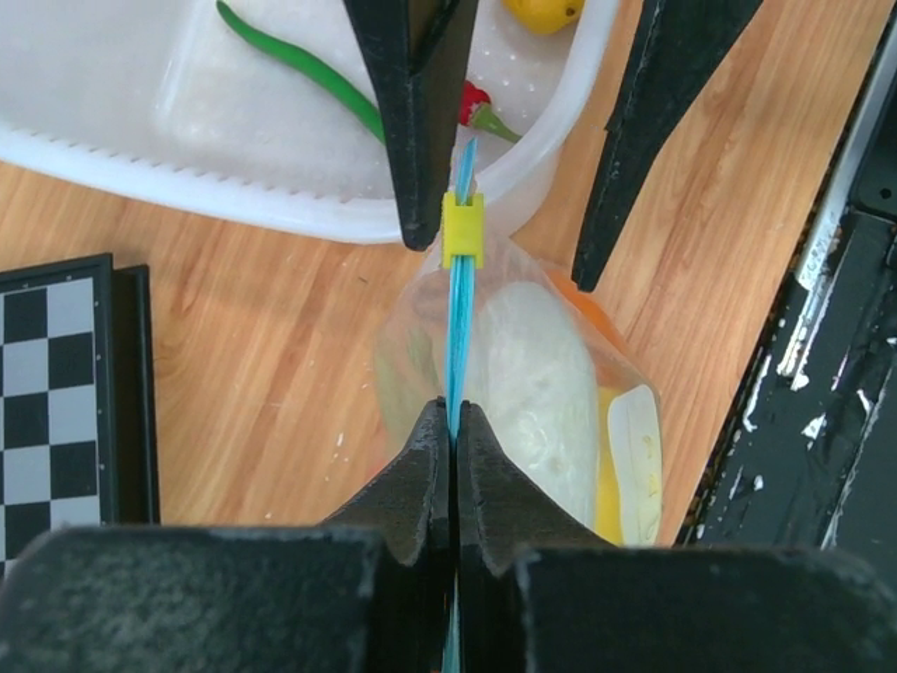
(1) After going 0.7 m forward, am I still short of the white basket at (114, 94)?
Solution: no
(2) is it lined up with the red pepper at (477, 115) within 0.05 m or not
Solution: no
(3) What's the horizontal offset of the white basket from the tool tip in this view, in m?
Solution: left 0.231 m
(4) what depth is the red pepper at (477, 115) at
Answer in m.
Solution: 0.383 m
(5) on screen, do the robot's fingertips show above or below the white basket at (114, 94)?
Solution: below
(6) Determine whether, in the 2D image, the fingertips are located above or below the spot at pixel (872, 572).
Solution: above
